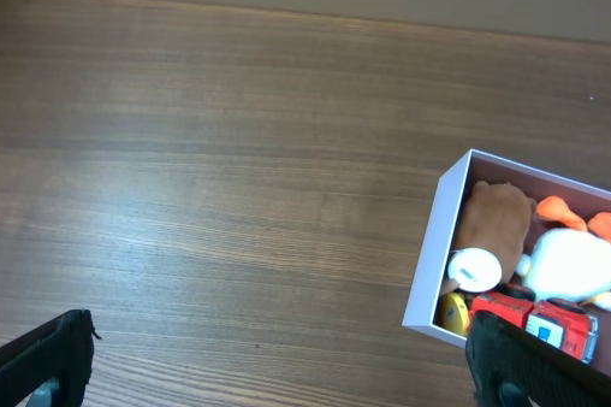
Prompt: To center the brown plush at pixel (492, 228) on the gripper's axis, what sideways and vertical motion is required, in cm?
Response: To line the gripper up with the brown plush at pixel (492, 228) in its own frame, it should move 21.3 centimetres to the right and 13.6 centimetres down.

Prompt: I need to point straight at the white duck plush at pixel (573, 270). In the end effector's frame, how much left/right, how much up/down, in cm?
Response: You'd move 30.0 centimetres to the right and 17.7 centimetres down.

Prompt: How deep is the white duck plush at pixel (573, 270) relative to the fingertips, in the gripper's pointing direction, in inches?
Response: Close to 10.0 inches.

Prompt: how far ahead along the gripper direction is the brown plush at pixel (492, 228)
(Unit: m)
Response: 0.268 metres or so.

